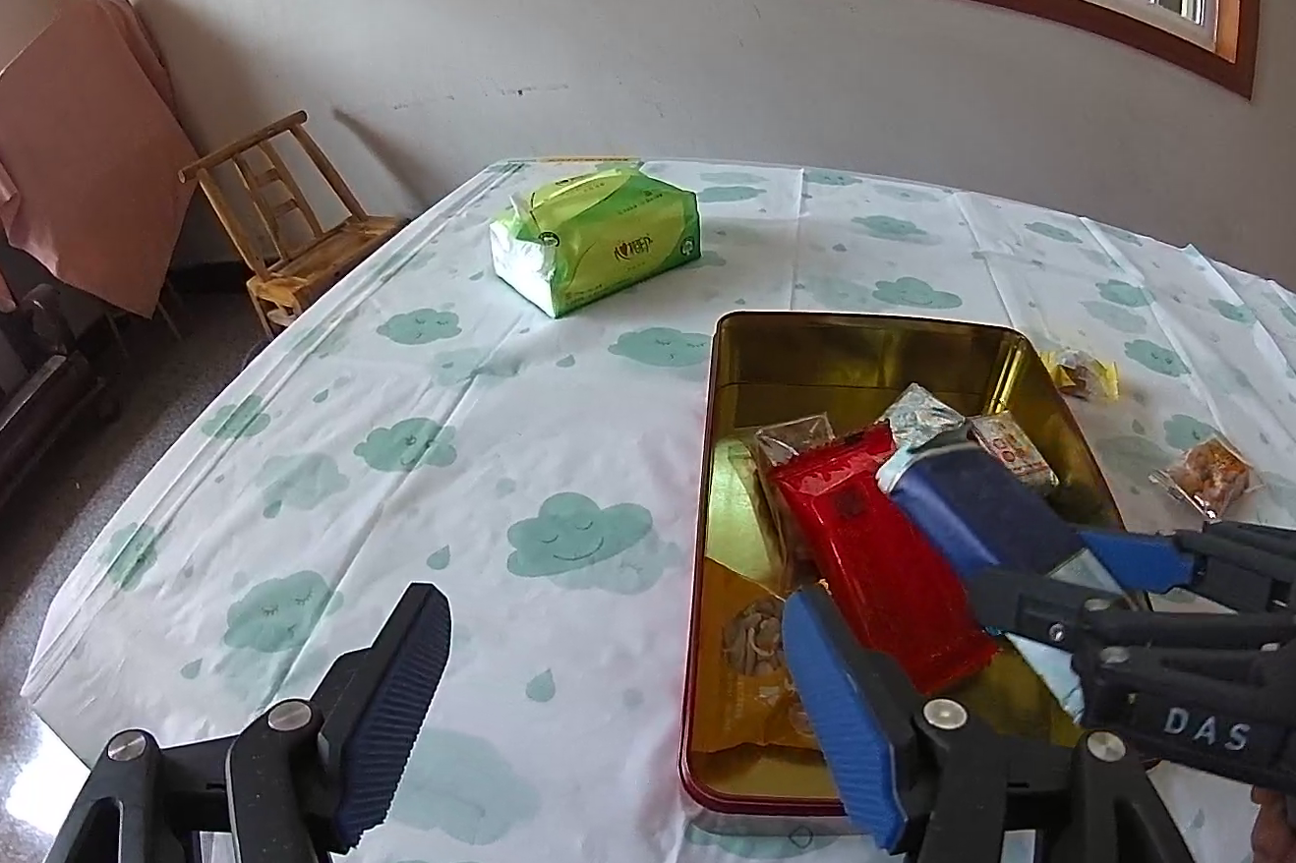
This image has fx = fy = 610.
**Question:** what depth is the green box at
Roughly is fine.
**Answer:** 16 inches

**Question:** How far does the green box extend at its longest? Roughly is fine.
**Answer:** 6 inches

